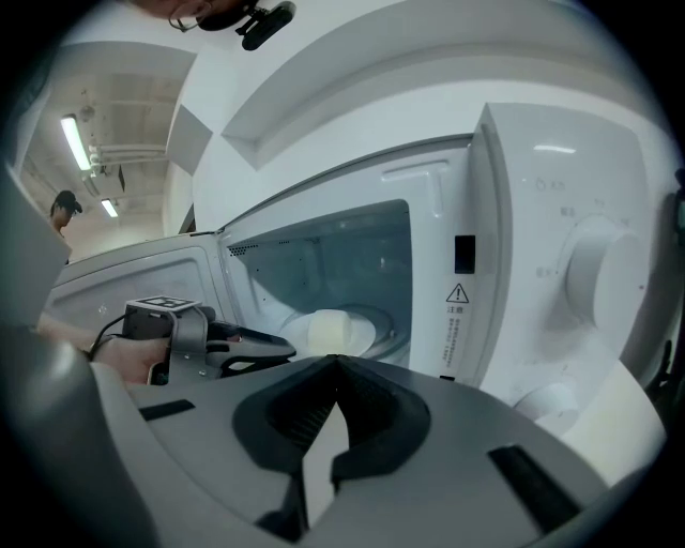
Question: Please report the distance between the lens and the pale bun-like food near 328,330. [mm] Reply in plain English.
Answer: That's 221 millimeters.

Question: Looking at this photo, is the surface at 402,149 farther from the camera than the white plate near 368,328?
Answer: no

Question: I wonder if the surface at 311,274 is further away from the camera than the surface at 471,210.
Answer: yes

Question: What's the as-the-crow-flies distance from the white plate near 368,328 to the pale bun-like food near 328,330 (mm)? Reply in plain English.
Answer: Straight line: 65 millimeters.

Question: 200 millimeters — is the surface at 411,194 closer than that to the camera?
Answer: yes

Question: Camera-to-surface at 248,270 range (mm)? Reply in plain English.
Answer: The depth is 270 millimeters.

